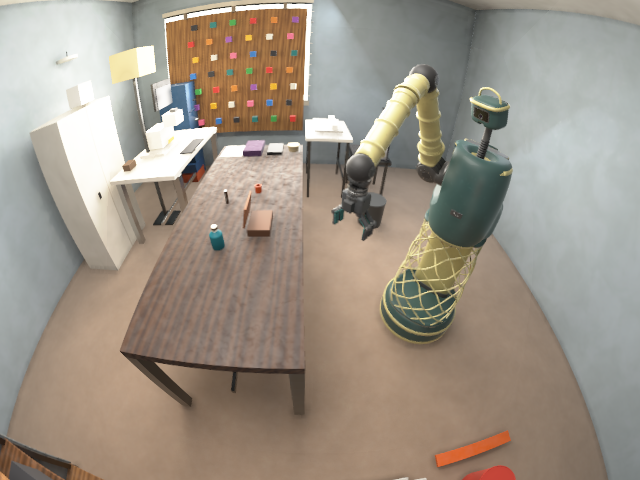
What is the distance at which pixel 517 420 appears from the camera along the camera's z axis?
47.42 inches

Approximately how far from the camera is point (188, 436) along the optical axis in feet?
3.769

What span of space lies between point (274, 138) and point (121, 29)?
269.0cm

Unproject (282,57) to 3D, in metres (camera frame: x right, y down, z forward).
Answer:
(-0.445, -2.166, 2.704)

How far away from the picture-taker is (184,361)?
0.836m

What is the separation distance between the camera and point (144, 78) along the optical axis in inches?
106.83

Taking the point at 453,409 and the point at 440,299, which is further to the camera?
the point at 440,299

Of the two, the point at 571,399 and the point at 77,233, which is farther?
the point at 77,233

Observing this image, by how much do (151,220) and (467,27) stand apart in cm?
468.4

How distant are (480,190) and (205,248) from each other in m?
1.341

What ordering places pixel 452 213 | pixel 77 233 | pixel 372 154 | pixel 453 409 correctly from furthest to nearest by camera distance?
pixel 77 233, pixel 453 409, pixel 452 213, pixel 372 154

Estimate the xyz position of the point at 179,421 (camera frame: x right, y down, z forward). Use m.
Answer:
(-0.833, 1.076, 1.208)

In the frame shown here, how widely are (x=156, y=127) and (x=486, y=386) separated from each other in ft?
11.561

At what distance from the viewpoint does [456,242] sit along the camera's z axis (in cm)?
125.5

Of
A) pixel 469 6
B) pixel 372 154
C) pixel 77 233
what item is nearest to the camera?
pixel 372 154

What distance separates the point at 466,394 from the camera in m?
1.413

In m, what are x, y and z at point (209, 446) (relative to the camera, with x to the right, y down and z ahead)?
(-0.620, 1.159, 1.127)

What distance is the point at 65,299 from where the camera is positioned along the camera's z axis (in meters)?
1.701

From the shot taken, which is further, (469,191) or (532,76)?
(532,76)

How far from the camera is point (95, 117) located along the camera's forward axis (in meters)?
1.535

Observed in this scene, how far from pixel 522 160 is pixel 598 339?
6.144 ft

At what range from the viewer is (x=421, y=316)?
1.658 m

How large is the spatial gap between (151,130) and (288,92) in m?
1.706
